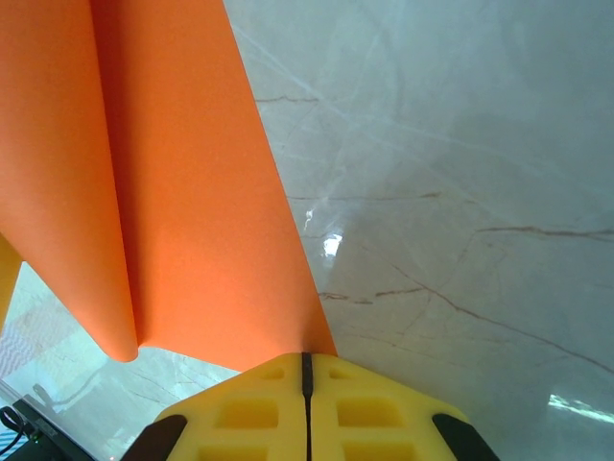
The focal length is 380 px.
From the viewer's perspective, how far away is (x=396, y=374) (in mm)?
78

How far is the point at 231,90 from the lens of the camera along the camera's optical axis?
0.067m

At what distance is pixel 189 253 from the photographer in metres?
0.098

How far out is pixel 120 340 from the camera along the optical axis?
129 mm

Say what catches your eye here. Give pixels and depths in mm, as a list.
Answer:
- sheet [173,192]: 90 mm

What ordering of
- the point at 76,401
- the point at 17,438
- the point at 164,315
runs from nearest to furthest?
the point at 164,315 → the point at 76,401 → the point at 17,438

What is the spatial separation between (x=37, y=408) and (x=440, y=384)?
51.8 centimetres

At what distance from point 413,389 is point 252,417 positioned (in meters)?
0.031

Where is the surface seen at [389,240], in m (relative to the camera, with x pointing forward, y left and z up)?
(0.064, -0.015, -0.001)

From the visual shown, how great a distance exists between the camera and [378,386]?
72 millimetres

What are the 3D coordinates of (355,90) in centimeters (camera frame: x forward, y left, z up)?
(5.6, -0.8, 2.1)

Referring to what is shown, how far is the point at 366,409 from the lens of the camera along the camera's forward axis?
71 millimetres

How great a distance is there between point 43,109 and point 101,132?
0.043 ft

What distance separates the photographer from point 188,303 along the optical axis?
0.112 meters

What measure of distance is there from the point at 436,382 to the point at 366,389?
1.4 centimetres

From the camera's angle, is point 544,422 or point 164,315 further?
point 164,315

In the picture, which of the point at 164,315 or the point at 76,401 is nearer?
the point at 164,315

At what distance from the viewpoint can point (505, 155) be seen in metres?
0.049
